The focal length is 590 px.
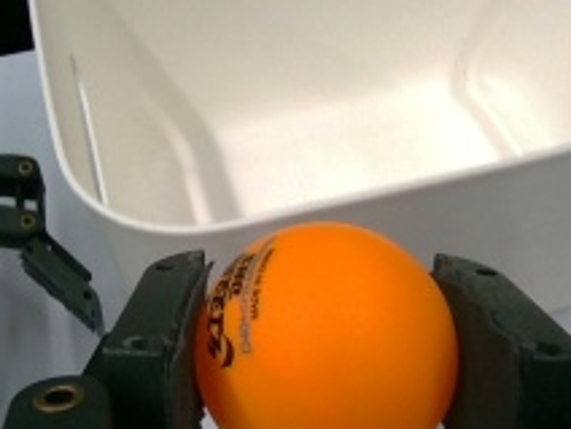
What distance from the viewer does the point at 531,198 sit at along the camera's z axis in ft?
0.550

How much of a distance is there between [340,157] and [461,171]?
201mm

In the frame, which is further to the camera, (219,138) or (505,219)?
(219,138)

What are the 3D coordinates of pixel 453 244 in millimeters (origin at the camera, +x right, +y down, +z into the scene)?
(50, 9, 177)

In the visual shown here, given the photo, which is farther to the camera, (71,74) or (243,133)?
(243,133)

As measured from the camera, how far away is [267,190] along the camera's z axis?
33.0cm

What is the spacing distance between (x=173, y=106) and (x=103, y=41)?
0.061 meters

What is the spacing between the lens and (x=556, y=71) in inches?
13.00

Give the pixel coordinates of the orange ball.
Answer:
[324,352]

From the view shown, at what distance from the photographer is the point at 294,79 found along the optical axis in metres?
0.344

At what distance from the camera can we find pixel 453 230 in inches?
6.69

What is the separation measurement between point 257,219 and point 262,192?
195 mm

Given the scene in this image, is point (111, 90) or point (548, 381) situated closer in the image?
point (548, 381)

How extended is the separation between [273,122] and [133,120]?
0.282ft

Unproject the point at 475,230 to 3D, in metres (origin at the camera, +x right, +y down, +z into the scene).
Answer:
(0.056, 0.005, 0.175)

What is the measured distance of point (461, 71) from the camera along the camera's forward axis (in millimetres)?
368

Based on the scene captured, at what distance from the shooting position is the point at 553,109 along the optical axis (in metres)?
0.337

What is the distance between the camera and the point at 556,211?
181 mm
